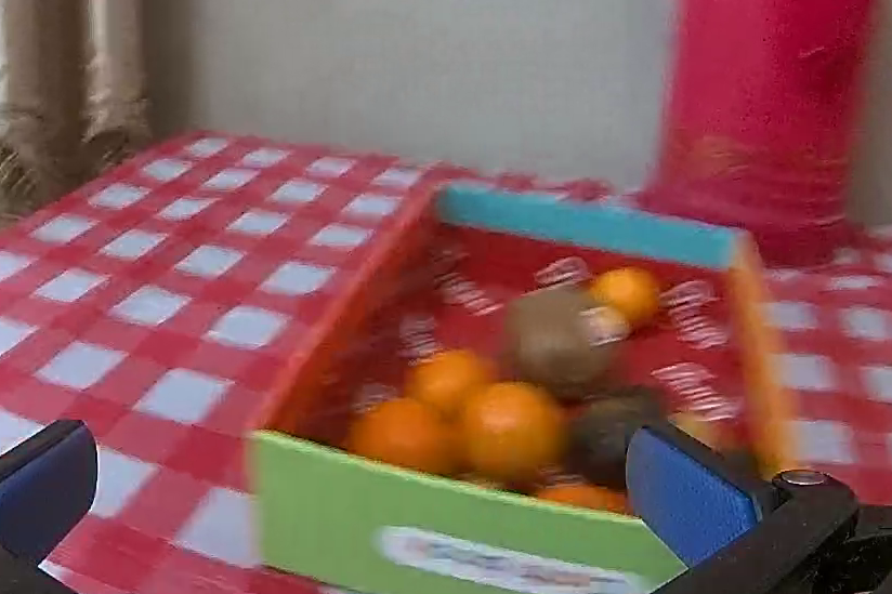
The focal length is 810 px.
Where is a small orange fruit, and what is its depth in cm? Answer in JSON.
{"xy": [404, 430], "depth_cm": 27.4}
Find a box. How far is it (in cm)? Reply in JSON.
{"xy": [512, 562], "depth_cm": 21.5}
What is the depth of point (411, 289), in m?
0.404
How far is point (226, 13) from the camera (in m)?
0.716
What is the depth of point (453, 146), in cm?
69.0
